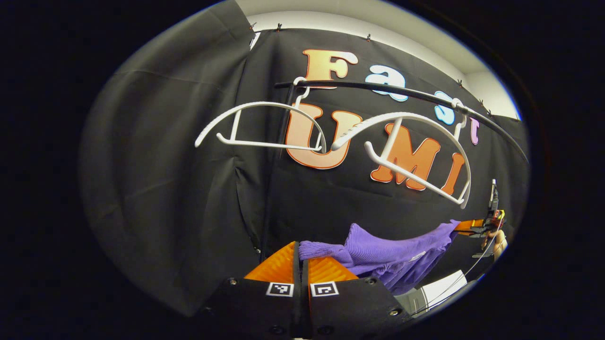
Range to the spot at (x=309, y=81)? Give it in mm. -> It's roughly 279 millimetres from the lens.
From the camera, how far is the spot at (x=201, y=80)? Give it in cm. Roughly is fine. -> It's about 38 centimetres away.
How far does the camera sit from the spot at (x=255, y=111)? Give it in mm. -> The spot at (x=255, y=111) sits about 690 millimetres away.
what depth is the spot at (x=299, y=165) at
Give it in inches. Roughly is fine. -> That's 29 inches.
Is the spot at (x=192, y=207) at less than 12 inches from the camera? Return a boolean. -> False
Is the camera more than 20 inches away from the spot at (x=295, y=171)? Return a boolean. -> True
